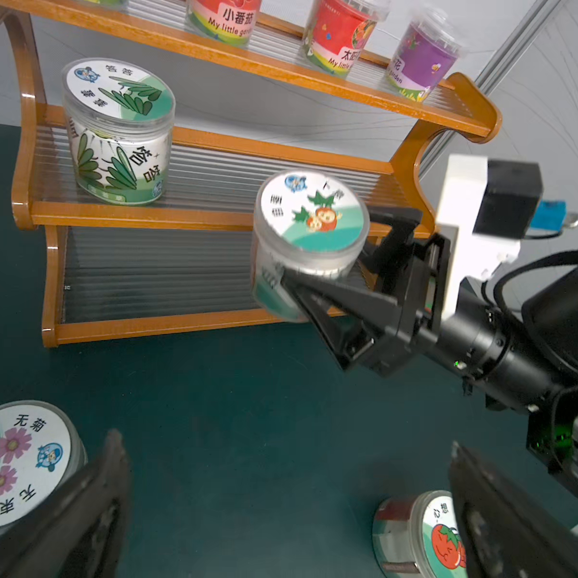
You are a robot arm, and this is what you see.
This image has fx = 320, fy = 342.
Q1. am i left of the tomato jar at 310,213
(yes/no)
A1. Yes

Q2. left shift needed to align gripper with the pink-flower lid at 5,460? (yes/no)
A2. Yes

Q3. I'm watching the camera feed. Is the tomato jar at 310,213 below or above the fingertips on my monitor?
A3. Above

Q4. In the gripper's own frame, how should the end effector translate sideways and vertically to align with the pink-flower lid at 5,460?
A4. Left: 20.5 cm / down: 12.6 cm

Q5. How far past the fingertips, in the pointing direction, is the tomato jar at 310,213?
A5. 15.4 cm

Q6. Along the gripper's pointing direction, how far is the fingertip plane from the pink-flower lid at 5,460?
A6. 9.0 cm

